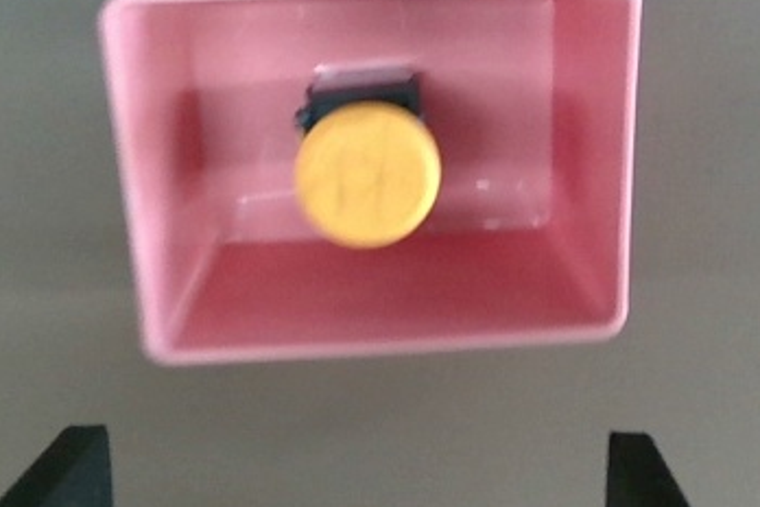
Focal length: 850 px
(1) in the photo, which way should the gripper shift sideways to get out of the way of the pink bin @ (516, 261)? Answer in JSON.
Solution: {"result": "left"}
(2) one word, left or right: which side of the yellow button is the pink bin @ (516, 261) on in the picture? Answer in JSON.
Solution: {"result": "right"}
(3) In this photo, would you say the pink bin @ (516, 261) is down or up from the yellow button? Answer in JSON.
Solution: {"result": "down"}
